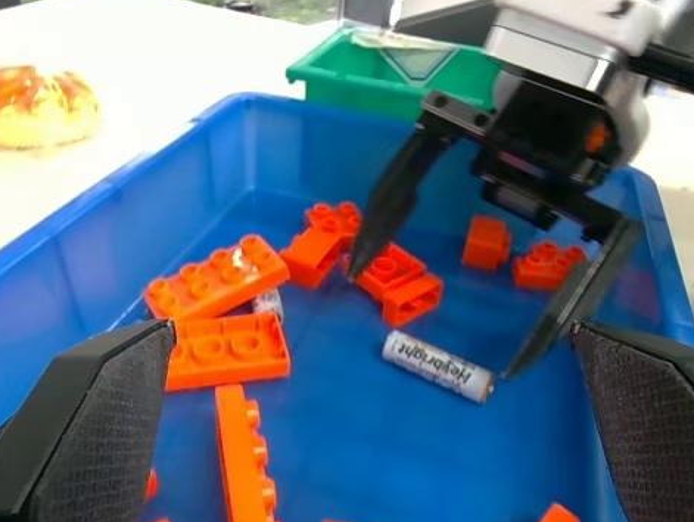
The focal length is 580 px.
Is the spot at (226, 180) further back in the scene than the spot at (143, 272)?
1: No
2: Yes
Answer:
2
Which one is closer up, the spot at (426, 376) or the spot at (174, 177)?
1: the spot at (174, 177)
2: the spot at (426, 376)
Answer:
2
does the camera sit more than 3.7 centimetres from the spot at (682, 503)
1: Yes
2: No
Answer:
1
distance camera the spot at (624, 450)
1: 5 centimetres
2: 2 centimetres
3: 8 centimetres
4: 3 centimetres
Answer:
3
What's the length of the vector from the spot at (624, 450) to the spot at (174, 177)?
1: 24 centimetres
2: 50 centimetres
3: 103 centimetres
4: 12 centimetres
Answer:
1
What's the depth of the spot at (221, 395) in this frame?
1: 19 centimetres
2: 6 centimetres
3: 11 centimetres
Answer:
1
